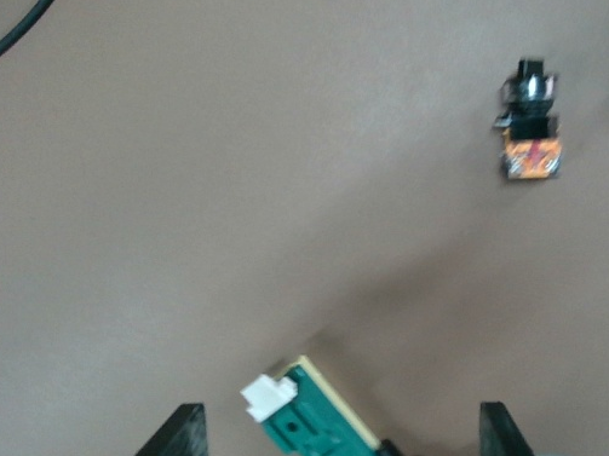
how far from the load switch near (316, 433) are the gripper tips right now
[A] 7.8 inches [B] 2.1 inches [C] 4.0 inches [D] 1.1 inches
Answer:
[A]
